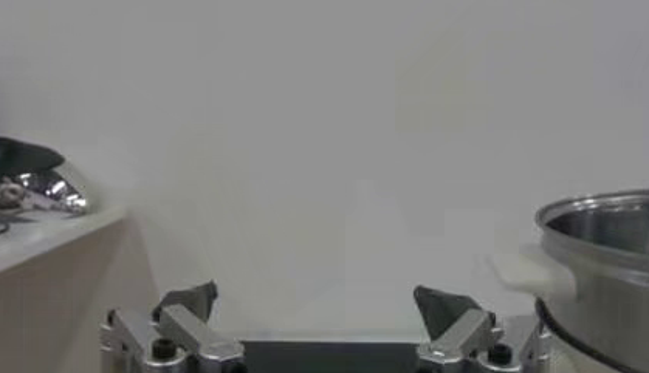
1. is the surface at (556, 64) nearer to camera compared to the surface at (28, 268)
Write 1 for yes and 0 for no.
1
2. Depth to the surface at (576, 167), please. (in mm)
683 mm
3. What's the distance between the surface at (144, 251) and the surface at (267, 11) in mm?
396 mm
4. At what distance from the camera does the surface at (267, 11) appear in mm?
693 mm
